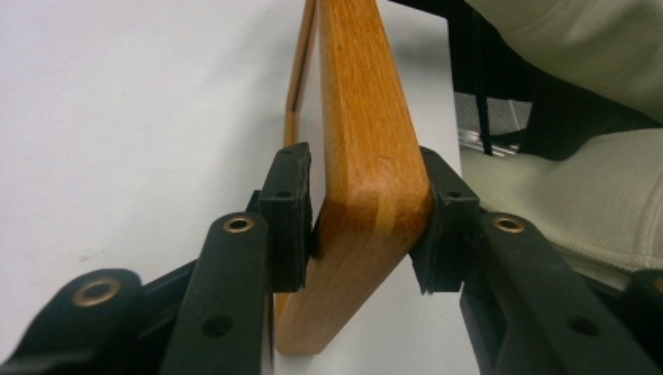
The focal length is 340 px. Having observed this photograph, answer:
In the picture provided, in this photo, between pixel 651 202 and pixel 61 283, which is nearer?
pixel 61 283

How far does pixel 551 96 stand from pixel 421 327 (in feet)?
1.10

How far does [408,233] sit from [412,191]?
0.40 inches

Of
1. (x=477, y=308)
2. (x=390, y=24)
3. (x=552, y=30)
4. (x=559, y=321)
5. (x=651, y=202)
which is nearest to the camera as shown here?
(x=559, y=321)

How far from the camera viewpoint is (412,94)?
0.32 metres

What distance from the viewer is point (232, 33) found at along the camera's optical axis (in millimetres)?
325

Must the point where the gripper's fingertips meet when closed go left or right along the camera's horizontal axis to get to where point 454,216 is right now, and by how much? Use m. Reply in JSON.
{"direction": "right", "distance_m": 0.023}

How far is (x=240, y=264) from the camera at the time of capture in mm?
64

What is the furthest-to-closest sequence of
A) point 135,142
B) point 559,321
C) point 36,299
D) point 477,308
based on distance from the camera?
1. point 135,142
2. point 36,299
3. point 477,308
4. point 559,321

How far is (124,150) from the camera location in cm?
21.4

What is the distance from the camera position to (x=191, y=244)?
7.23 inches

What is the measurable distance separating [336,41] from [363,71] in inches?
0.72

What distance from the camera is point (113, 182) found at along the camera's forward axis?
0.652ft

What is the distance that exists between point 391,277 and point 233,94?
0.18 meters

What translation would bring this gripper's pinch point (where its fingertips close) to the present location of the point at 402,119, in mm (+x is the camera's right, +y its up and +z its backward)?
(15, 15, 12)

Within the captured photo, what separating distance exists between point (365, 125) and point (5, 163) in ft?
0.73

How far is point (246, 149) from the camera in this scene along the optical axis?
234 mm

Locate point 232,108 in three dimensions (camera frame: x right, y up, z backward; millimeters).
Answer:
(-76, 60, -258)

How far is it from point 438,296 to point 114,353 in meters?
0.17

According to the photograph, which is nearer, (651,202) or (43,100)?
(651,202)

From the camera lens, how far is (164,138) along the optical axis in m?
0.23

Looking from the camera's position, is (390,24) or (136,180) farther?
(390,24)

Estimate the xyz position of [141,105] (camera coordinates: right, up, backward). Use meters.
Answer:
(-0.136, 0.059, -0.242)

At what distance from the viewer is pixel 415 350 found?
0.17 meters

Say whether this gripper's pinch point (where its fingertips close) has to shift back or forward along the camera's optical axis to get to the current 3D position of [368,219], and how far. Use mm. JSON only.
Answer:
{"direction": "back", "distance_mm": 30}

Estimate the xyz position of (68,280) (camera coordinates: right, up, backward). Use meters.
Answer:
(-0.126, -0.044, -0.161)

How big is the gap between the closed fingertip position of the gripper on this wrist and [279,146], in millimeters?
143
